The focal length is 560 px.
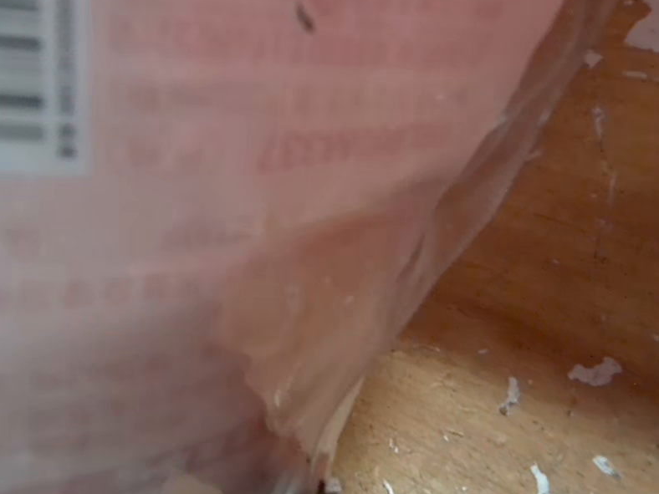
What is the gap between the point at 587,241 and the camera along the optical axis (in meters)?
0.137

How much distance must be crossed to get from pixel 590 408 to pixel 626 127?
0.063 meters

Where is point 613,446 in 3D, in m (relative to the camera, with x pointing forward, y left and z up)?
(0.137, -0.067, -0.043)

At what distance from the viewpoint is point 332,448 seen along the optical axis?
6.39 inches

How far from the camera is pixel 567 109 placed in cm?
13.7

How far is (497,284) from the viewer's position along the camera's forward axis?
145 mm

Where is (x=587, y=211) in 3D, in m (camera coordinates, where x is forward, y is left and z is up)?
(0.137, -0.062, 0.009)

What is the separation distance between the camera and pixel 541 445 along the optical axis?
0.143m

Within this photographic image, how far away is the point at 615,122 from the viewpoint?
13.4 centimetres

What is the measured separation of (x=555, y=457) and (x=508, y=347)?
2.7cm

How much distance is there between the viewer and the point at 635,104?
5.19 inches

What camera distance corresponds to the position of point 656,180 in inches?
5.17

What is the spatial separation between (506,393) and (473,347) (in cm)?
1.3

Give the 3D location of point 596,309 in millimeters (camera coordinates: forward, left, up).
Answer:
(137, -64, -13)

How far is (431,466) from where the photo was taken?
0.502 ft
